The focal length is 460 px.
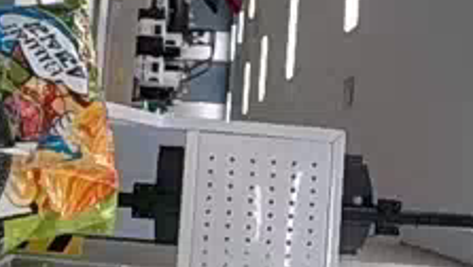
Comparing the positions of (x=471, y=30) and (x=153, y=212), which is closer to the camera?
(x=153, y=212)

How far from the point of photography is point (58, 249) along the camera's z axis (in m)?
2.095

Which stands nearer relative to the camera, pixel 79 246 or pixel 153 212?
pixel 153 212

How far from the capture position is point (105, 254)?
214.2 centimetres

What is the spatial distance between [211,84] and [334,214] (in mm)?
8098

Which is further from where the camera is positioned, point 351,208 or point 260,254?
point 351,208

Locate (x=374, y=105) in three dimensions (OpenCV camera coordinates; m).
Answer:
(1.053, -0.220, 3.791)

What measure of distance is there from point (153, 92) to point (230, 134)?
817.6cm

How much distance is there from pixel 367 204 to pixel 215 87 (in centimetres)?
720.9

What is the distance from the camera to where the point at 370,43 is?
402.3cm

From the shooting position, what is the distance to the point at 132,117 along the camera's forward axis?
501 mm

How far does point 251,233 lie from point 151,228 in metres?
1.699

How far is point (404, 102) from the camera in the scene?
334.6 cm

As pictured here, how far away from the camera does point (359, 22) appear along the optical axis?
14.018 ft

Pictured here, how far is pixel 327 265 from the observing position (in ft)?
1.902

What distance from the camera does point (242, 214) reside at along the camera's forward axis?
566 millimetres

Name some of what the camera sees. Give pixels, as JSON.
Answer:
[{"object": "green bag", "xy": [81, 185]}]

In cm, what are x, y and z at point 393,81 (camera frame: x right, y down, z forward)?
(111.4, -37.3, 354.2)
